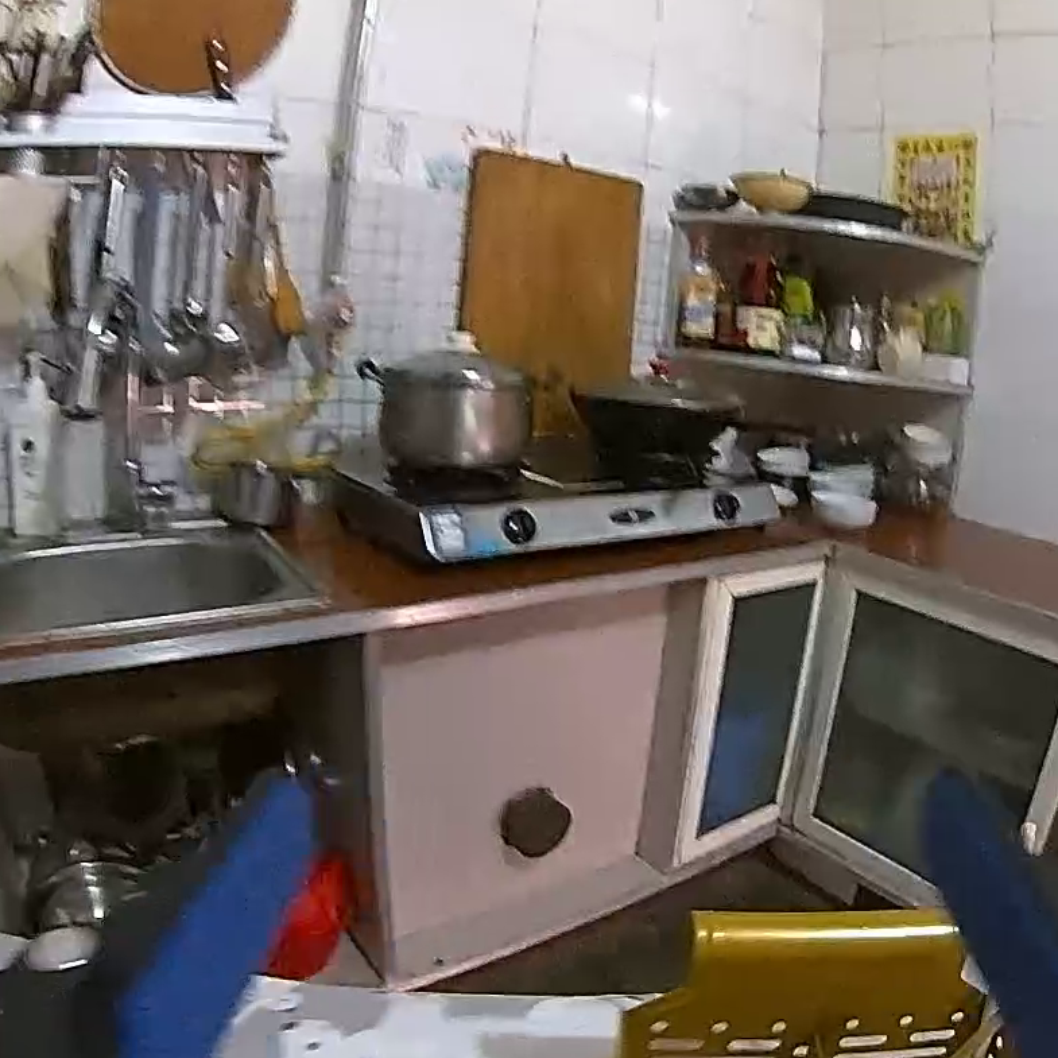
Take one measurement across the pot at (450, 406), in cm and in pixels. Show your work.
Actual size ≈ 24.3 cm
Opposite edges: (377, 430), (530, 386)
Size in the image = √((530 - 377)² + (430 - 386)²) = 159 px
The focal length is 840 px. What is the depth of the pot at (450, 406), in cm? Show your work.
Depth = focal length · actual size / size in the image = 840 · 24.3 / 159 = 128.4 cm
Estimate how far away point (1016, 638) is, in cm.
125.3
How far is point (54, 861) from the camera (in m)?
1.043
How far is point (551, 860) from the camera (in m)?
1.388
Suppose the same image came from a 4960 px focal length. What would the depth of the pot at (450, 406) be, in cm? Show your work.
Depth = focal length · actual size / size in the image = 4960 · 24.3 / 159 = 758.0 cm
